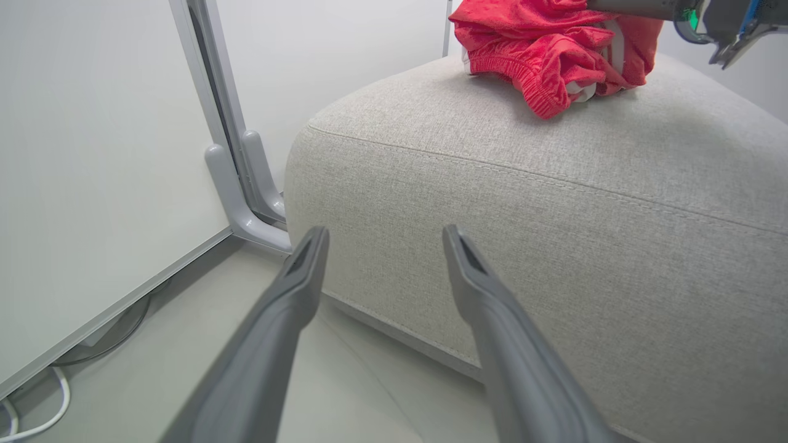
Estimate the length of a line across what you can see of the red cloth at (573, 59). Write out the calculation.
Physical span ~ 17.3 cm
Opposite edges: (470, 59), (653, 59)
Apparent span = 653 - 470 = 183 px
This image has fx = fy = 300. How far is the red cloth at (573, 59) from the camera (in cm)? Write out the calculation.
Distance = focal length * physical span / apparent span = 300 * 17.3 / 183 = 28.4 cm
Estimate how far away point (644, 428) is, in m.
0.246
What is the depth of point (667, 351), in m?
0.208
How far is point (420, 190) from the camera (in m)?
0.266
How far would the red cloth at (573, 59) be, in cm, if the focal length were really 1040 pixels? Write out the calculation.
Distance = focal length * physical span / apparent span = 1040 * 17.3 / 183 = 98.3 cm
